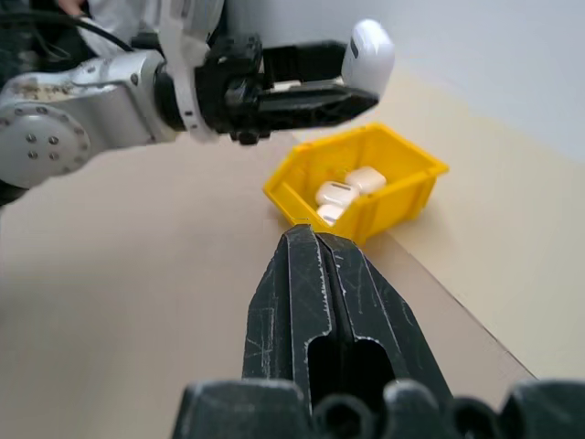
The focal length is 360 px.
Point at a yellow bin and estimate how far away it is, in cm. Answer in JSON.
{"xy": [338, 148], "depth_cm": 42.4}
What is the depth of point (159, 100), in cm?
23.9
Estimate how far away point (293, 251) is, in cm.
7.6
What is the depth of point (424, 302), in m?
0.342
